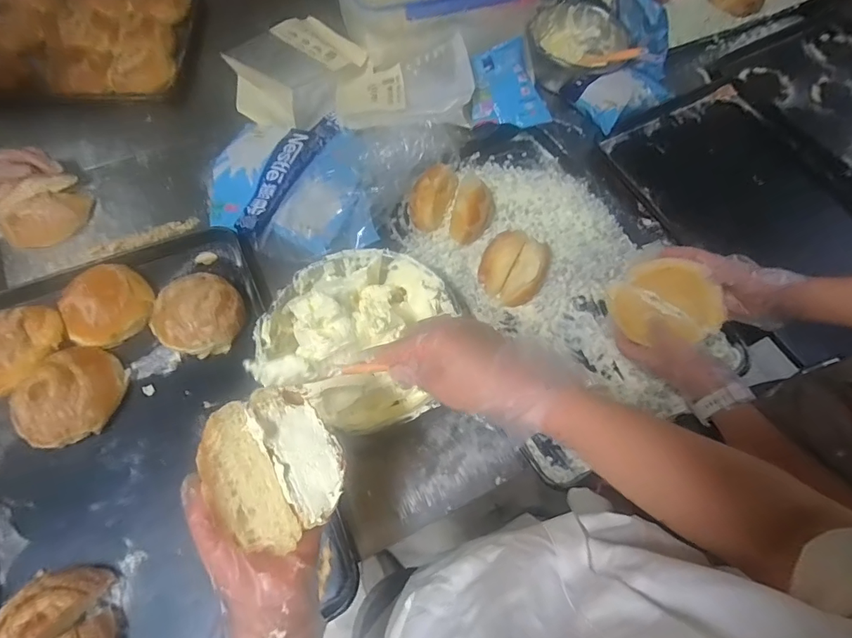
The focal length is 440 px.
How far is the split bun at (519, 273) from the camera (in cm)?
70.6
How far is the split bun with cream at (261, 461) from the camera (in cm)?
37.5
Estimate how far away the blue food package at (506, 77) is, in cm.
86.0
